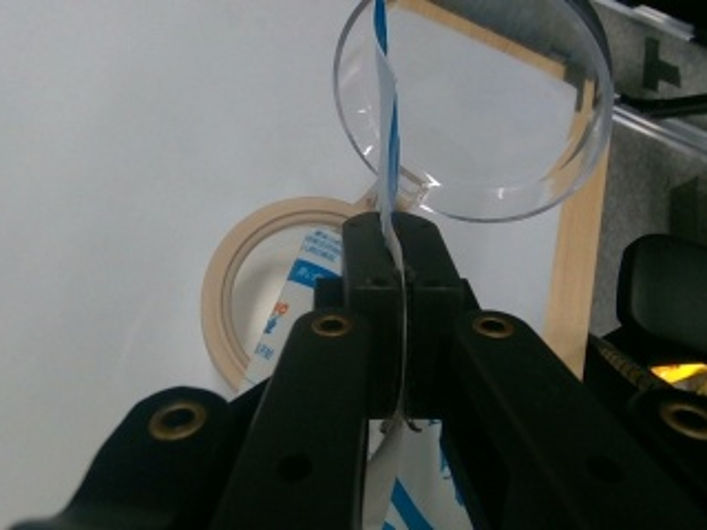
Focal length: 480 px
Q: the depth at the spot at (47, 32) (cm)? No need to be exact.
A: 27 cm
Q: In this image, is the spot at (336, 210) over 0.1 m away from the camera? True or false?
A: True
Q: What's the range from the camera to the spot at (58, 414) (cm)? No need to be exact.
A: 22 cm
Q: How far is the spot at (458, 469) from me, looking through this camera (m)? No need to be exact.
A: 0.08 m
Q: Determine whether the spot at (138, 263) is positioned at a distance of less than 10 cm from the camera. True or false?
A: False
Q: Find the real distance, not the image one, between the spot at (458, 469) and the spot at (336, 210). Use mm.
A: 115 mm
